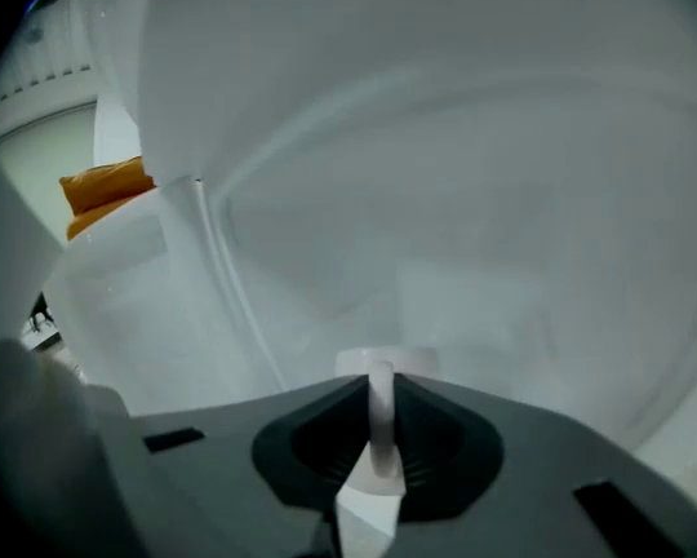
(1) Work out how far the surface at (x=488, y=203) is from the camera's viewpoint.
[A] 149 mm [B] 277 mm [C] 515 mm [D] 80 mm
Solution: A
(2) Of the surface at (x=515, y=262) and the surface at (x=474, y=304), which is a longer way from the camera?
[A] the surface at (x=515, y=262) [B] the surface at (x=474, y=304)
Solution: B
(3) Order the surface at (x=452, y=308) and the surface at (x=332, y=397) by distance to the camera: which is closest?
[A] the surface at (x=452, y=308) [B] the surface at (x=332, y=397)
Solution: B
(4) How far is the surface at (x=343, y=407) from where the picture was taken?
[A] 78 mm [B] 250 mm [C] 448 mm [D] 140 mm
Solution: A
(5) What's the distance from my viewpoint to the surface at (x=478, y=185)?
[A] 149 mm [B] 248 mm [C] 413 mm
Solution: A
